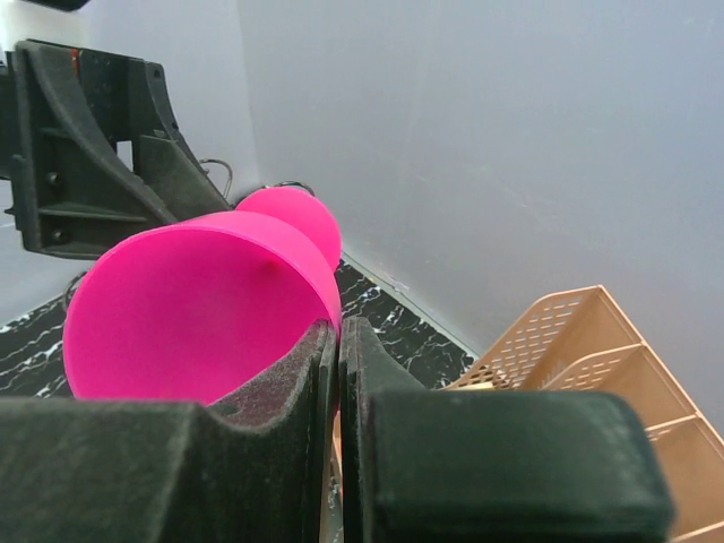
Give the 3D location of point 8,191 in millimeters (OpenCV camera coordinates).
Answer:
(-528, -125, 656)

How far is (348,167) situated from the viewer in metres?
0.788

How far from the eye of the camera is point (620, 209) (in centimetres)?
50.5

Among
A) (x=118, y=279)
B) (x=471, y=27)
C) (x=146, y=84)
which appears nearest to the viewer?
(x=118, y=279)

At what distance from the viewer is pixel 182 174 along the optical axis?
279mm

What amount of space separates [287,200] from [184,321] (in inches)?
5.72

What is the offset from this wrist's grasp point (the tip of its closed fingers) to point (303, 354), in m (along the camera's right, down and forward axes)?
(-0.006, 0.002, -0.045)

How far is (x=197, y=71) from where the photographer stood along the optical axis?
768mm

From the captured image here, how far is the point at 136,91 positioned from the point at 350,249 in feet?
2.092

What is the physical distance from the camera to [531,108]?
52.0 cm

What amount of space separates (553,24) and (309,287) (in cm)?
47.4

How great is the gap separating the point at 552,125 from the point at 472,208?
0.550ft

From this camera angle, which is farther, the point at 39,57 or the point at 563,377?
the point at 563,377

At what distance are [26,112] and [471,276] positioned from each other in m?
0.613

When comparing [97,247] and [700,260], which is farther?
[700,260]

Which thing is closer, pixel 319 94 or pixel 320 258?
pixel 320 258

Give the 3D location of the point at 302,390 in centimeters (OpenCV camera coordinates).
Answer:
(-1.1, 2.2, 8.3)

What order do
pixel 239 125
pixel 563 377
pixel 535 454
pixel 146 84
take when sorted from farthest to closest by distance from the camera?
pixel 239 125, pixel 563 377, pixel 146 84, pixel 535 454

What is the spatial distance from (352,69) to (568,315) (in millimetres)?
467

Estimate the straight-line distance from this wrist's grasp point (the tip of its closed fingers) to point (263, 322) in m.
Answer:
0.025

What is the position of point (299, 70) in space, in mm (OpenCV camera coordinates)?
(-107, -345, 746)

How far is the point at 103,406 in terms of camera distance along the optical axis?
3.3 cm

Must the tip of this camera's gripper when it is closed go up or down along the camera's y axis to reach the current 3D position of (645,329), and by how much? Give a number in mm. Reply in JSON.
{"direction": "down", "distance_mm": 51}

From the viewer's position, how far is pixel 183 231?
13.1cm

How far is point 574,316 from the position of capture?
0.546 m

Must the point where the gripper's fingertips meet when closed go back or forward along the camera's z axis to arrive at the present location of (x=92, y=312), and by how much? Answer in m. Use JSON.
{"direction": "back", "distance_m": 0.019}

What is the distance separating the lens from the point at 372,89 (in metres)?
0.665
